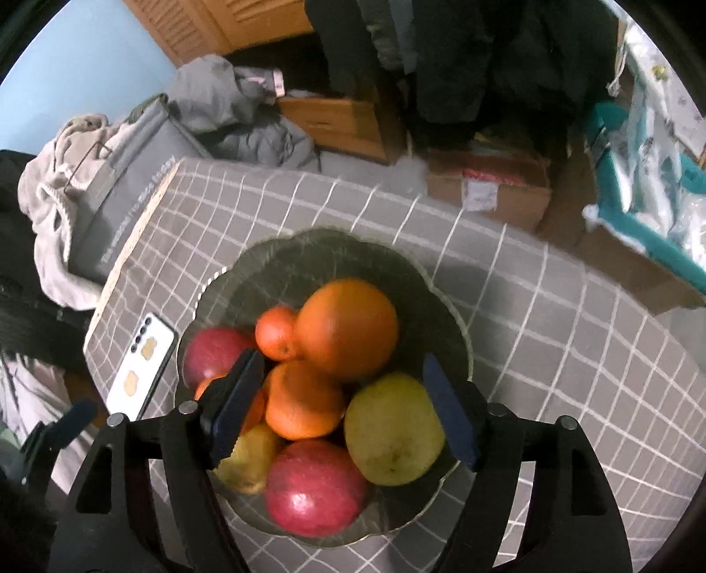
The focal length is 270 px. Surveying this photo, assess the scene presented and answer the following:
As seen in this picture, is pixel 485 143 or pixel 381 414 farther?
pixel 485 143

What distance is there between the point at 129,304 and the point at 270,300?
0.264 meters

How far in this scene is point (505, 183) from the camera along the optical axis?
0.442m

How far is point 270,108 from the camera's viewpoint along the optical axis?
66.7 cm

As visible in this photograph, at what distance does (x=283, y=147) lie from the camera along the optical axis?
2.292 feet

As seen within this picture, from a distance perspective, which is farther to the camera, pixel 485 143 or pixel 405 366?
pixel 485 143

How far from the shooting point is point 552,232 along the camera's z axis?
0.393 m

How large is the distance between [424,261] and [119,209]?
0.481 metres

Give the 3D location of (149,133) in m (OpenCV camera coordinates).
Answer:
(-0.325, -0.257, 0.320)

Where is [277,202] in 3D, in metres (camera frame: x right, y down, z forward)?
(-0.069, -0.089, 0.278)

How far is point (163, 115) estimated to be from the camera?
0.323m

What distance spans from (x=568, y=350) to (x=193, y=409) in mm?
221

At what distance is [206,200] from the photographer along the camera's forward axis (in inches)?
12.99

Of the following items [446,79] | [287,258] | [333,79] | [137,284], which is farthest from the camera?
[333,79]

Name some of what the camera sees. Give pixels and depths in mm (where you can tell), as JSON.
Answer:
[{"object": "red apple", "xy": [316, 482], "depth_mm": 124}, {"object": "teal box", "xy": [639, 184]}, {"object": "dark green glass bowl", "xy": [336, 235]}, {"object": "white phone", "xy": [139, 367], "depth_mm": 265}, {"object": "big orange", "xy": [347, 329], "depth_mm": 159}]

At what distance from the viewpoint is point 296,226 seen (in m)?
0.266

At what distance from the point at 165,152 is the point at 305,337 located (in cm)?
43.7

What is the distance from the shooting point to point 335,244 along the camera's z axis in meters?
0.213
